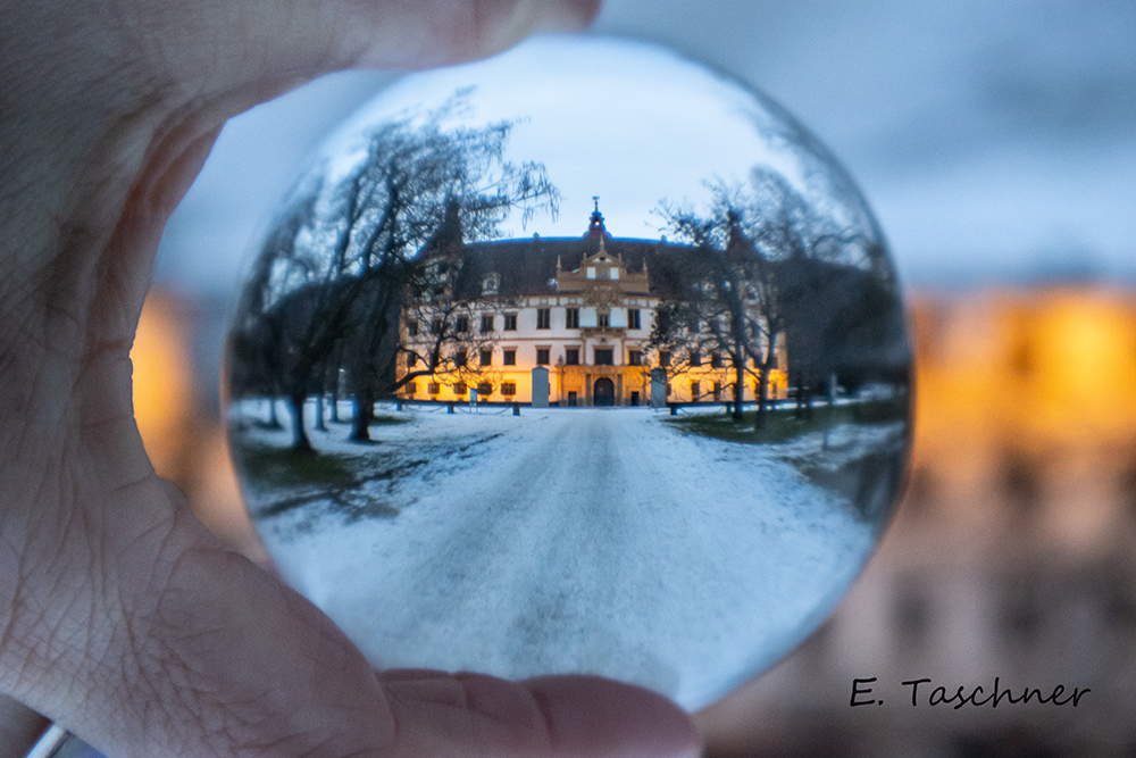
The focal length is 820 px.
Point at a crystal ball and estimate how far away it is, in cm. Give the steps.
Location: (573, 373)
Opposite edges: (232, 344), (908, 401)
Span in the image = sqrt((908 - 232)**2 + (401 - 344)**2) = 678 px
Actual span ~ 7.9 cm
Distance = focal length * actual span / span in the image = 820 * 7.9 / 678 = 9.6 cm
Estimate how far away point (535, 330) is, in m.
0.093
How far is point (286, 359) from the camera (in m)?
0.104
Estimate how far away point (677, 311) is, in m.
0.093
